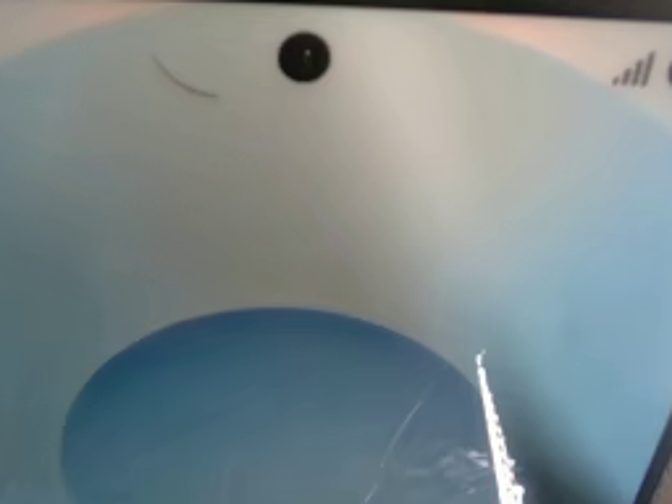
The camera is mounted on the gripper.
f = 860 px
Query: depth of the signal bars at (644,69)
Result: 0.062m.
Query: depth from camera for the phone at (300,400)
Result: 0.075m.
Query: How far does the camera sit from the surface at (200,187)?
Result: 0.064m.
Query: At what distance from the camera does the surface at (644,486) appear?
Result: 0.081m.
